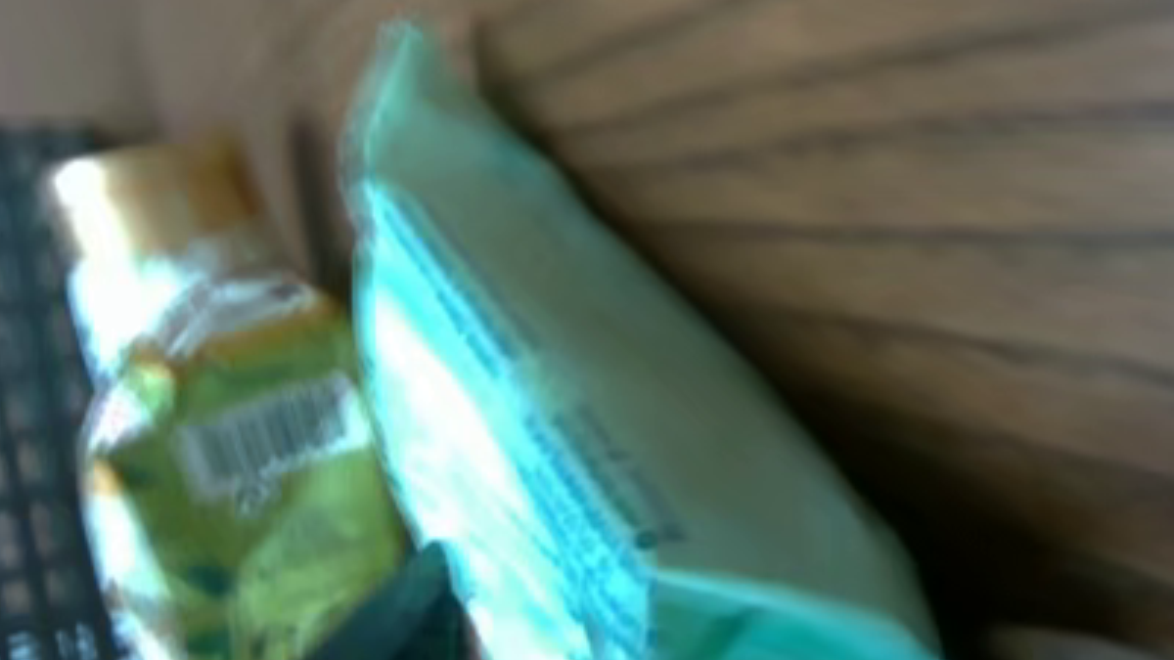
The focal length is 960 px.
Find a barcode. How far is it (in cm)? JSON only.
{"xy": [294, 426], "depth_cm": 21.4}
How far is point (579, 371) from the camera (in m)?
0.095
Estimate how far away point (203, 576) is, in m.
0.209
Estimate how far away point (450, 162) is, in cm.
12.5
